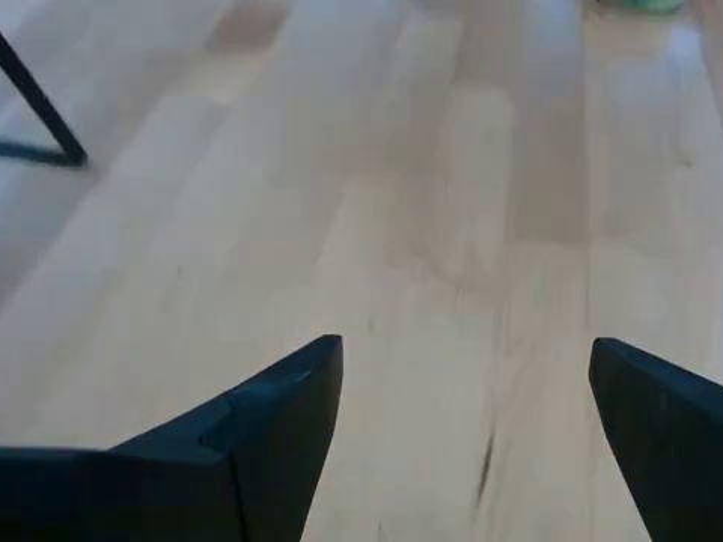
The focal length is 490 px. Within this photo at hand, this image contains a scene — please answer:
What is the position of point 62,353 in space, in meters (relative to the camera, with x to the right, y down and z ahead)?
(-0.135, 0.037, 0.234)

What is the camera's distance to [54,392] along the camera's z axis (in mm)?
223

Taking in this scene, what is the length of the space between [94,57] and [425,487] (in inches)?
14.36

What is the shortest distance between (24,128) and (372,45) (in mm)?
236

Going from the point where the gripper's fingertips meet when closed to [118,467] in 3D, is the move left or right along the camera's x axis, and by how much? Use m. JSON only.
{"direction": "left", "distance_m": 0.040}

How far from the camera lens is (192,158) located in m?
0.305

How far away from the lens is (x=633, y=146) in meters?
0.299

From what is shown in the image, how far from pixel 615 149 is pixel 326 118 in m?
0.188

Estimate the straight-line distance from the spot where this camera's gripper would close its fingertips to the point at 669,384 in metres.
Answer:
0.044

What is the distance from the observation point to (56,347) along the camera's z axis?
236mm

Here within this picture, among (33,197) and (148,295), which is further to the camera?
(33,197)

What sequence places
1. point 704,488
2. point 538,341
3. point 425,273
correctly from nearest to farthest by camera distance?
1. point 704,488
2. point 538,341
3. point 425,273

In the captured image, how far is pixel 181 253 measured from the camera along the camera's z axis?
26.4 centimetres

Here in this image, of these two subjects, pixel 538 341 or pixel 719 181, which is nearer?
pixel 538 341

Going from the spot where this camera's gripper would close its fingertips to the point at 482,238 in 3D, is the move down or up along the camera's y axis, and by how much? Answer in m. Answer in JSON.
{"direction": "up", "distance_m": 0.038}

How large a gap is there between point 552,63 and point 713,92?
0.119 meters

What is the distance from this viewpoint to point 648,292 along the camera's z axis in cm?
23.7

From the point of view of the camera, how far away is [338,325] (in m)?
0.235

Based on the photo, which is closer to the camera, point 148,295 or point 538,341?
point 538,341

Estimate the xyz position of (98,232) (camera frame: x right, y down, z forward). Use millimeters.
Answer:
(-139, -20, 274)

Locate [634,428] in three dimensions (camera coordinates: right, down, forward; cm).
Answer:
(4.6, 2.7, 7.8)

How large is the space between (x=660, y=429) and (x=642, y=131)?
30.0 cm

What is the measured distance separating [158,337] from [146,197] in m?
0.093

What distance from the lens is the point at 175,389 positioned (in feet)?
0.725

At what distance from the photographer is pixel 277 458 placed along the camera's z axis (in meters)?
0.071

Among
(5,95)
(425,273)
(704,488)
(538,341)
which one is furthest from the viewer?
(5,95)

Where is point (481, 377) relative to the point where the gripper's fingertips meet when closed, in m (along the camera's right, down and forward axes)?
(0.033, 0.028, 0.108)
